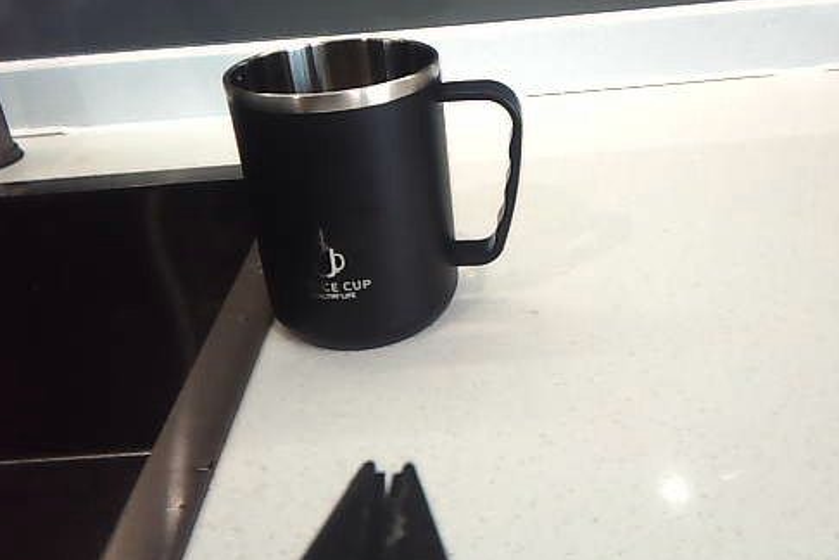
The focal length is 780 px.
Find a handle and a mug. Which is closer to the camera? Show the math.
Handle: pixel (468, 253), depth ≈ 33.5 cm
Mug: pixel (339, 120), depth ≈ 27.6 cm
Compare the depths: 27.6 < 33.5
Closer to the camera: mug
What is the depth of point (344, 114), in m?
0.276
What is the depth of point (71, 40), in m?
0.603
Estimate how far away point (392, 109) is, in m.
0.282
